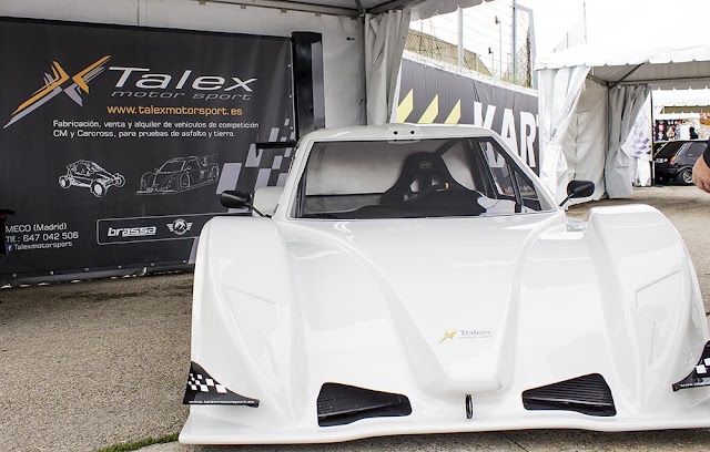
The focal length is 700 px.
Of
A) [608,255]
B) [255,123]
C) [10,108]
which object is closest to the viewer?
[608,255]

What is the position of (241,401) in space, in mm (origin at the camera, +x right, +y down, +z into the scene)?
(-371, 574, 2279)

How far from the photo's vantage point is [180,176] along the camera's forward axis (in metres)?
7.05

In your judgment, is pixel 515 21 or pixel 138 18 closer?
pixel 138 18

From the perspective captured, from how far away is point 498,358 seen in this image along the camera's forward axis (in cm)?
234

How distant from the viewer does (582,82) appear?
39.8 ft

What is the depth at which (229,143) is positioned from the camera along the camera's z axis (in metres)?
7.34

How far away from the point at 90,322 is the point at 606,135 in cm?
1397

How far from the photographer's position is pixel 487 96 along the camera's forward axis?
12.4m

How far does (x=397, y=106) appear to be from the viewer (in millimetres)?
8375

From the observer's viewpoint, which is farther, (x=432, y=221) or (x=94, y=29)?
(x=94, y=29)

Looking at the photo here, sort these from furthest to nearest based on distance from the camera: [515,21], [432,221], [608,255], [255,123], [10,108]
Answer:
[515,21], [255,123], [10,108], [432,221], [608,255]

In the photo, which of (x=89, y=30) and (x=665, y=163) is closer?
(x=89, y=30)

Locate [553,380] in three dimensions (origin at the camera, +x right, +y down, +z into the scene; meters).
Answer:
(0.67, 0.53, 2.38)

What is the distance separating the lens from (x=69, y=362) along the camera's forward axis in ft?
12.8

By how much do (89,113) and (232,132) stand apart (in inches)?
56.4

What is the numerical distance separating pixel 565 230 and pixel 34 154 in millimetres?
5026

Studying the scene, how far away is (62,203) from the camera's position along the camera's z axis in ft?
21.3

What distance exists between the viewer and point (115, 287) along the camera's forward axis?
646 centimetres

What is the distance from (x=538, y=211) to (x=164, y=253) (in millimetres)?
4394

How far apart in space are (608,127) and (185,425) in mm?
15710

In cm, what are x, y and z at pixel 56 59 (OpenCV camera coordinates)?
(-276, -154, 644)

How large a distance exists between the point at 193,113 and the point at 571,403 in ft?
18.4
